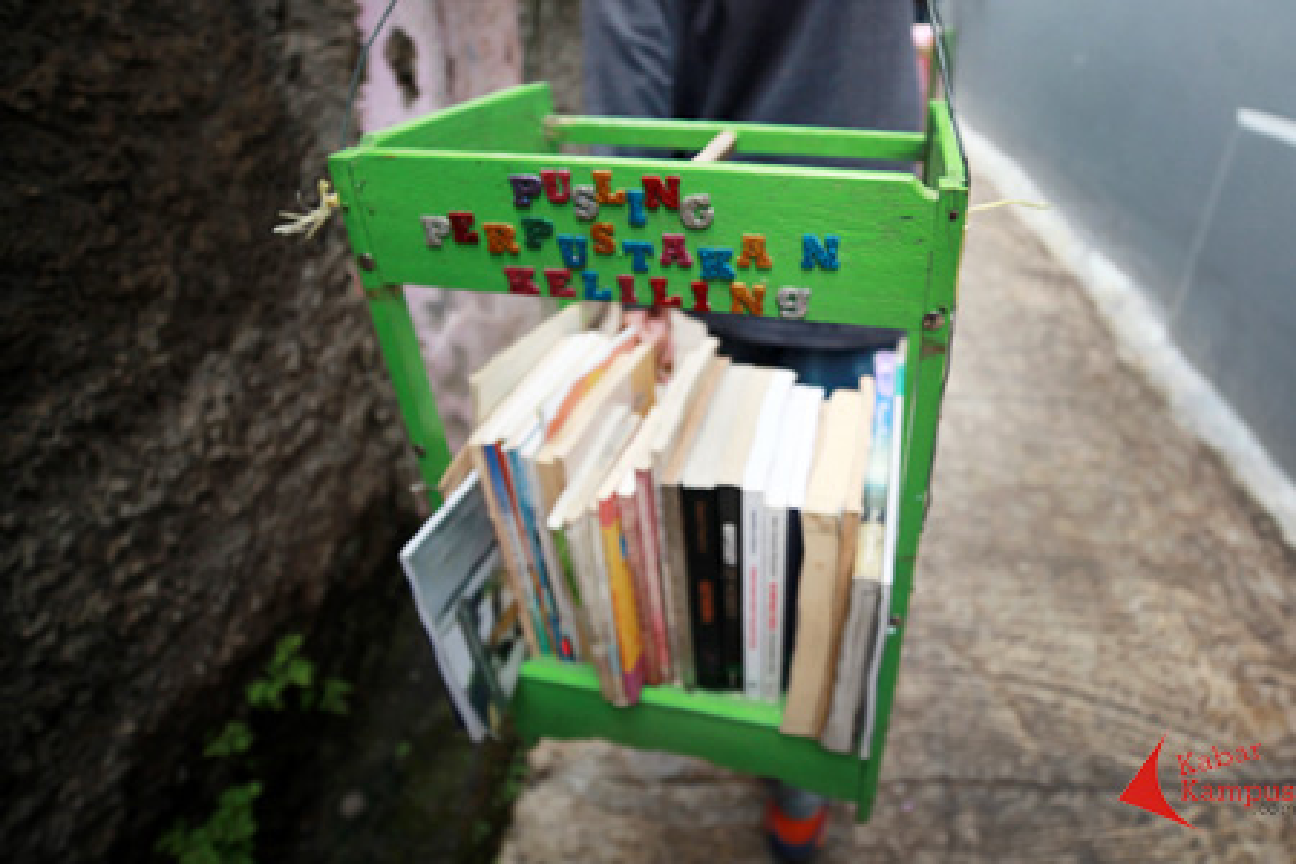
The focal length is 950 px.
depth of the book spine @ (813, 629)
No need to be exact. Spell it out.
eighty-four centimetres

Which of the two, the wooden plank @ (747, 136) or the spot at pixel (171, 600), is further from the camera?
the spot at pixel (171, 600)

The wooden book crate and the stack of book: which is further from the camera?
the stack of book

